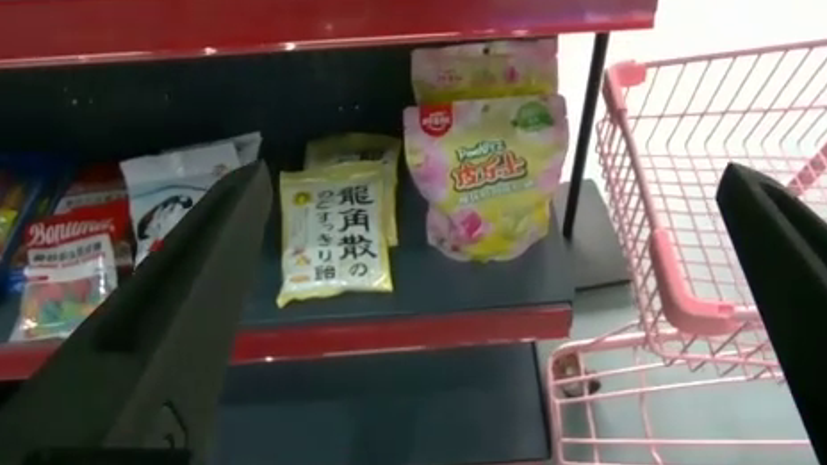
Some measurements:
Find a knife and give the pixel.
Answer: Not visible
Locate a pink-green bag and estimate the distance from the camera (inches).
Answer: <485, 164>, 24.5 inches
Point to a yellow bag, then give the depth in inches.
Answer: <332, 228>, 28.5 inches
